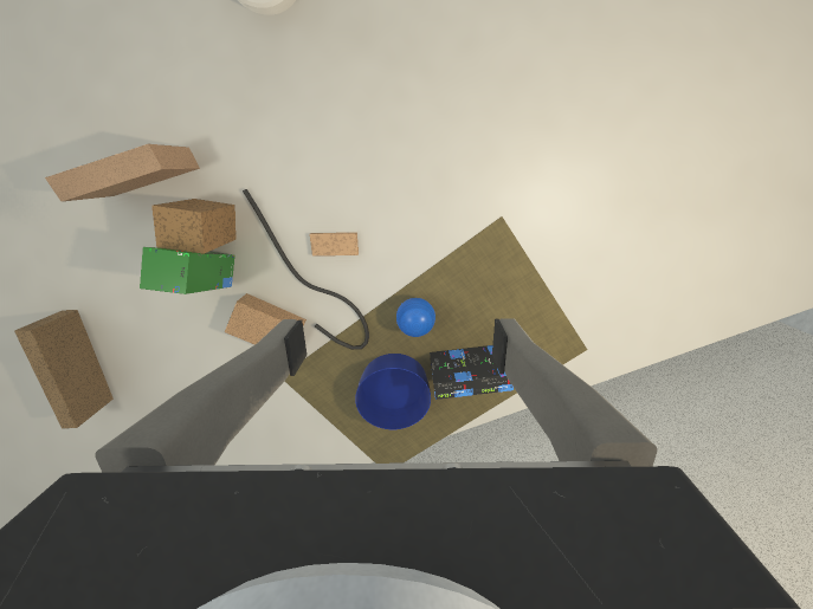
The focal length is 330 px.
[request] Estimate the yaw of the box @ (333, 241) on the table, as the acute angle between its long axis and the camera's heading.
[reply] 89 deg
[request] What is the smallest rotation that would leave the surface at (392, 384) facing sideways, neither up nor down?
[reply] 90 deg
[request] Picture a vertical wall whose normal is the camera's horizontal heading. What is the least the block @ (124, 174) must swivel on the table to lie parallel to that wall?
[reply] 18 deg
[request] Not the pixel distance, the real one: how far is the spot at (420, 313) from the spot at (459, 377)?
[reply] 11 centimetres
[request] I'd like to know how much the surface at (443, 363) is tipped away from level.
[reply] 90 deg
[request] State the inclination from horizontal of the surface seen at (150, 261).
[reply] 16 deg
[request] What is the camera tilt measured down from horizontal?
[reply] 67 deg
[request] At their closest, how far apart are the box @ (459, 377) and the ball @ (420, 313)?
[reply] 5 centimetres
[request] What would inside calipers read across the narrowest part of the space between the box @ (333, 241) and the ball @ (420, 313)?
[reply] 9 centimetres
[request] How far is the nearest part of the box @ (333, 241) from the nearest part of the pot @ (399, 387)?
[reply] 17 centimetres
